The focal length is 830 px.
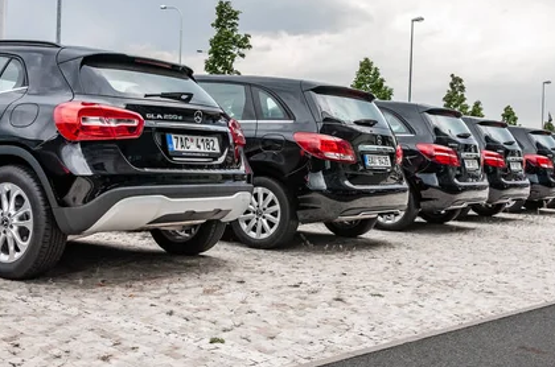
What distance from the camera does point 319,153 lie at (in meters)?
8.24

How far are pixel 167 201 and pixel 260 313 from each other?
1.14m

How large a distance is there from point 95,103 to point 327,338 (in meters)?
2.38

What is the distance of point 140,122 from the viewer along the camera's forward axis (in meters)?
6.05

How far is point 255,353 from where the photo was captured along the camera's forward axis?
15.2ft

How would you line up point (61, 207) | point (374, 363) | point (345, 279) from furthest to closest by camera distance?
point (345, 279), point (61, 207), point (374, 363)

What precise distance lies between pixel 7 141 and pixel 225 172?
5.50ft

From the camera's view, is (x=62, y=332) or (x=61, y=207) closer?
(x=62, y=332)

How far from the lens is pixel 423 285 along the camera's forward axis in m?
7.00

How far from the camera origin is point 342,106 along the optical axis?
8.81 m

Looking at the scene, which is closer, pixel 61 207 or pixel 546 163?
pixel 61 207

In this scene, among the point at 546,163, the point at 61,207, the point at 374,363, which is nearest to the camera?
the point at 374,363

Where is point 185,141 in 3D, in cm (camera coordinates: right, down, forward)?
(-70, -32, 639)

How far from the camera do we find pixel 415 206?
10.9 meters

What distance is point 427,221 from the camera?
1305 cm

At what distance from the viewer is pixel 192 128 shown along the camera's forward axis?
645 cm

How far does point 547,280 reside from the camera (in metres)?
7.65

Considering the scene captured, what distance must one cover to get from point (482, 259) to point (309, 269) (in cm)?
234

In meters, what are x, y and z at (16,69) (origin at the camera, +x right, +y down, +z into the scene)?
(-2.03, -0.89, 6.55)

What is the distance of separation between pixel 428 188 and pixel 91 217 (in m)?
5.85

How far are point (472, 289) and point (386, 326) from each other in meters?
1.80

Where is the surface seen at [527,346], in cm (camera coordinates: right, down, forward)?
(149, 97, 491)

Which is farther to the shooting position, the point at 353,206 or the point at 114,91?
the point at 353,206
